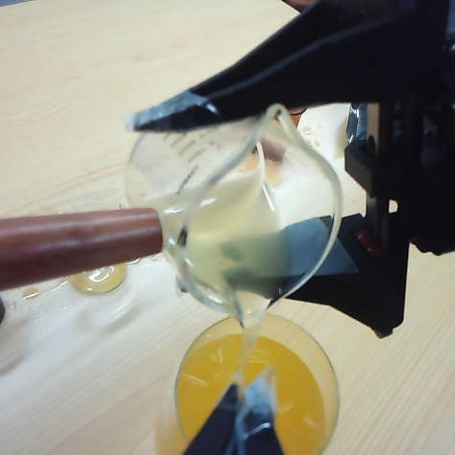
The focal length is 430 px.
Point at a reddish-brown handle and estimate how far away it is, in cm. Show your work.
Location: (68, 247)
Edges: (65, 214), (72, 273)
Size in pixels = √((72 − 65)² + (273 − 214)²) = 59 px
Physical size ≈ 1.6 cm
Depth = focal length × physical size / size in pixels = 430 × 1.6 / 59 = 11.7 cm
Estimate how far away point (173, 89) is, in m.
0.58
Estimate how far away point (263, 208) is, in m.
0.14
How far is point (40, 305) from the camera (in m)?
0.37
